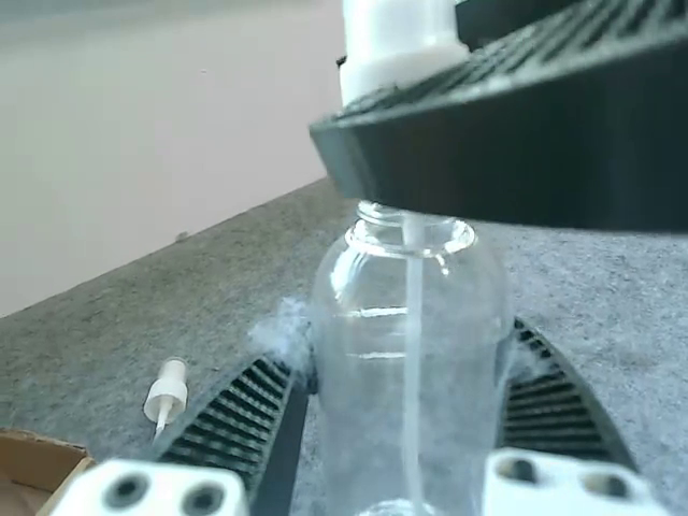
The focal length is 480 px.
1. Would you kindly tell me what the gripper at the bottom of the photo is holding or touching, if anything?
It is holding a clear, transparent bottle between its black ridged fingers.
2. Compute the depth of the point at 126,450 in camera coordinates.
0.277 metres
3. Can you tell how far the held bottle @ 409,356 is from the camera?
0.100 metres
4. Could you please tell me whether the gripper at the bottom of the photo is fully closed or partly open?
Partly open
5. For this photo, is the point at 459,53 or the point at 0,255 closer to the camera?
The point at 459,53
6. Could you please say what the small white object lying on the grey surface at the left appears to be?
It appears to be a spray or pump top for a bottle.
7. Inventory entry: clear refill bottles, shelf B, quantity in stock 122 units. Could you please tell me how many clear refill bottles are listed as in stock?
The entry lists 122 units in stock.
